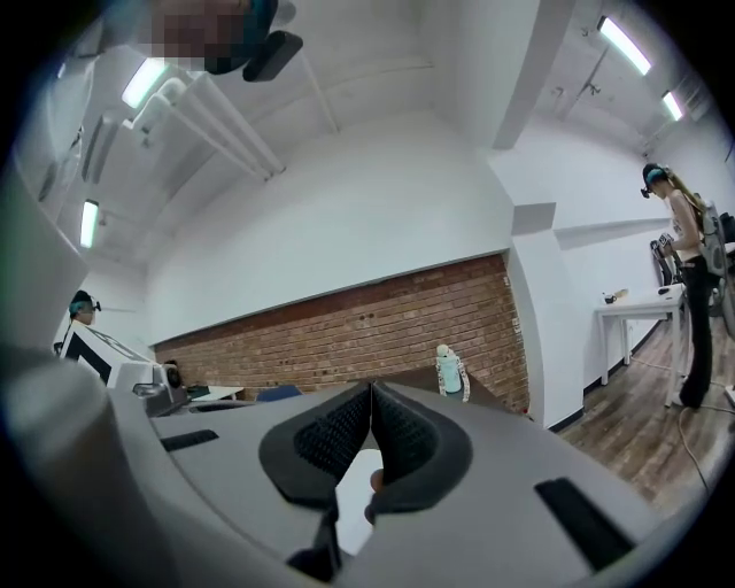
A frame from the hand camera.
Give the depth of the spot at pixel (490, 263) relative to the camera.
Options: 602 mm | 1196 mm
1196 mm
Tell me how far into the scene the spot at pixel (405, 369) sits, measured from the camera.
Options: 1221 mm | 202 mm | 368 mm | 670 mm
1221 mm
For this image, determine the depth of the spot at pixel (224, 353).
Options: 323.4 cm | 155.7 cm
155.7 cm
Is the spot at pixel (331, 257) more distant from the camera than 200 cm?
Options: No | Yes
No
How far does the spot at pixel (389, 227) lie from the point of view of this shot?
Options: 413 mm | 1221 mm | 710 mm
1221 mm
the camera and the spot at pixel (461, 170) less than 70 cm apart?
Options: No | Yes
No
